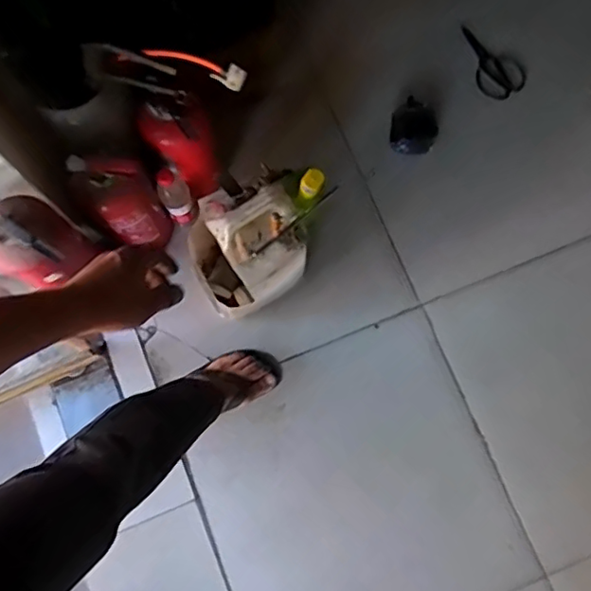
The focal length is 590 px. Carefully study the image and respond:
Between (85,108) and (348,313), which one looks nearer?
(85,108)

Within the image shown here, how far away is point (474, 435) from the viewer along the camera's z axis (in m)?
1.29

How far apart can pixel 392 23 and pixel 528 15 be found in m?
0.31

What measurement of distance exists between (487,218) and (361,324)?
38.8 centimetres

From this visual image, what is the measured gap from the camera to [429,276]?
1.29m

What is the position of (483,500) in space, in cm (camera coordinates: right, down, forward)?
(40.0, 43.7, 124.6)

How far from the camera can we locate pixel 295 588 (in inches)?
47.53

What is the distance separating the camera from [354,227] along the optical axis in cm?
132.2

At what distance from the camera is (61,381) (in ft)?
4.05

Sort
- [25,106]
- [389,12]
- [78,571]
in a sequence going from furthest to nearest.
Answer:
[389,12] > [25,106] > [78,571]

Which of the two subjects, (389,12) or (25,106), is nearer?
(25,106)

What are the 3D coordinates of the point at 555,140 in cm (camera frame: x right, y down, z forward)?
(61.0, -36.4, 137.4)

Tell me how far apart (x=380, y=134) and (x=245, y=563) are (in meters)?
0.98

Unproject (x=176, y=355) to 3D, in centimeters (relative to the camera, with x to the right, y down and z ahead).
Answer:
(-25.8, 13.1, 127.0)

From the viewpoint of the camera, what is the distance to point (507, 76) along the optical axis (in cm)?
137.4

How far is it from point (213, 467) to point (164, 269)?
2.175 ft

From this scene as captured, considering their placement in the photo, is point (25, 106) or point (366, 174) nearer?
point (25, 106)

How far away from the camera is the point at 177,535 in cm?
117.7

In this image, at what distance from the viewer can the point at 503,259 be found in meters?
1.29

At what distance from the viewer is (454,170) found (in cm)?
136.6

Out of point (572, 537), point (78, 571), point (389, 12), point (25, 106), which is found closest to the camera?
point (78, 571)

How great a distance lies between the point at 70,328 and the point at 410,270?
88.8 cm

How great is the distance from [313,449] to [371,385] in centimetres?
18.8
